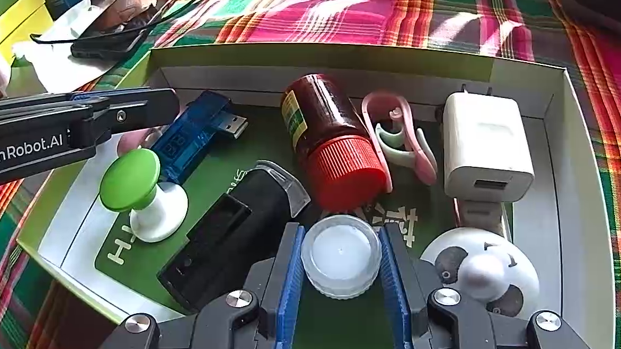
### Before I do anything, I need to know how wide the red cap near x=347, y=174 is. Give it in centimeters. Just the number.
2.7

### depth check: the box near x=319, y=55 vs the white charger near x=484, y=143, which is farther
box

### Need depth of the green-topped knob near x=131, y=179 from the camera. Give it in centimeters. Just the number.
12.6

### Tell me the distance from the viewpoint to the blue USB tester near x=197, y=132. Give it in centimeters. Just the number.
16.4

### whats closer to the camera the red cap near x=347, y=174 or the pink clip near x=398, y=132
red cap

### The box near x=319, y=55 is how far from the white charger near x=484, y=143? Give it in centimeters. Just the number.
9.3

